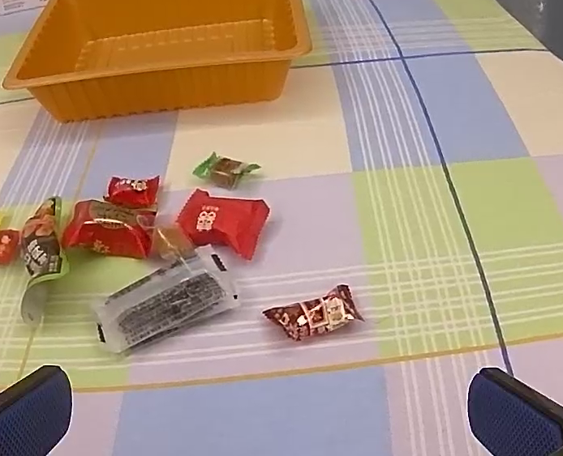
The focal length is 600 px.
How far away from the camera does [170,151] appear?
498 millimetres

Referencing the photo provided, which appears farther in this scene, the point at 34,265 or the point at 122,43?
the point at 122,43

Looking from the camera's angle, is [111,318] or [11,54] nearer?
[111,318]

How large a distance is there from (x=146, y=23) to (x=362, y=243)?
39.4 centimetres

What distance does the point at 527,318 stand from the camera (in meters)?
0.346

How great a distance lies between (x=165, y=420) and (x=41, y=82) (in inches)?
12.31

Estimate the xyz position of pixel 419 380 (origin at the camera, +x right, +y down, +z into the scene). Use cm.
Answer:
(7.6, 8.4, 32.3)

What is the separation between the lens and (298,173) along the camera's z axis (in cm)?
46.2

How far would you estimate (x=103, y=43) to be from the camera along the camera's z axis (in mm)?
643

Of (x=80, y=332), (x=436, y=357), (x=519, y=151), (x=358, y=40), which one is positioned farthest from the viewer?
(x=358, y=40)

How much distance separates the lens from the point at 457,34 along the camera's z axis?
24.19 inches

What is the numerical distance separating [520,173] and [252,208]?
8.24 inches

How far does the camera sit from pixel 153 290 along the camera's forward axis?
1.173 feet

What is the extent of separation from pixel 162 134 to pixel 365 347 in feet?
0.897

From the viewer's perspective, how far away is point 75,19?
0.628 m

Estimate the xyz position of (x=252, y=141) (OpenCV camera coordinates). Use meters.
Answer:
(-0.024, -0.071, 0.498)

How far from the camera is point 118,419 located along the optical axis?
317 mm

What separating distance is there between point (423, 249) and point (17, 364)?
0.272 meters

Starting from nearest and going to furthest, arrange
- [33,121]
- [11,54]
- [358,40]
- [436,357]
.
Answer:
1. [436,357]
2. [33,121]
3. [358,40]
4. [11,54]

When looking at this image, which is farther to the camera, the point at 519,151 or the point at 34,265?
the point at 519,151

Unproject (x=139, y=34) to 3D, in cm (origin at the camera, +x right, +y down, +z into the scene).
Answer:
(-16.0, -21.8, 64.7)

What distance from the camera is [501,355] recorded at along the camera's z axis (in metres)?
0.328

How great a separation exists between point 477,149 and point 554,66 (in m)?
0.181
